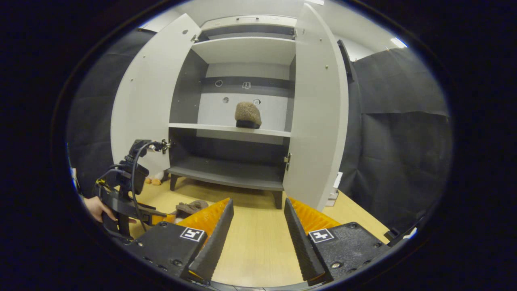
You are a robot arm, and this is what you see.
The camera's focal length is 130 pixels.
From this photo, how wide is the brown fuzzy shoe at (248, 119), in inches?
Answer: roughly 2.8 inches
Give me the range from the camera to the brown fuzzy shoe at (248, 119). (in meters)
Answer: roughly 0.347 meters
